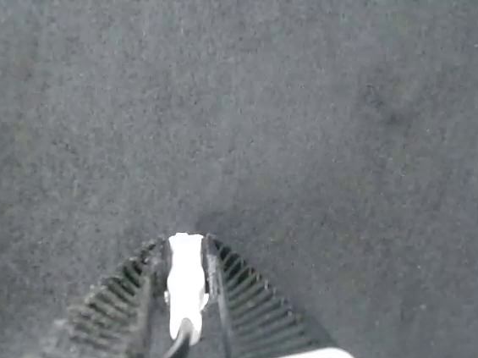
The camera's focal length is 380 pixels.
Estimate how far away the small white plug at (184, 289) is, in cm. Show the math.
True size ≈ 1.1 cm
Endpoints: (167, 289), (205, 289)
Apparent size = 205 - 167 = 38 px
Distance from the camera = focal length * true size / apparent size = 380 * 1.1 / 38 = 11.0 cm
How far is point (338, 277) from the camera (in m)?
0.140
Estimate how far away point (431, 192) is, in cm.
13.7
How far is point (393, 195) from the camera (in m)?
0.137
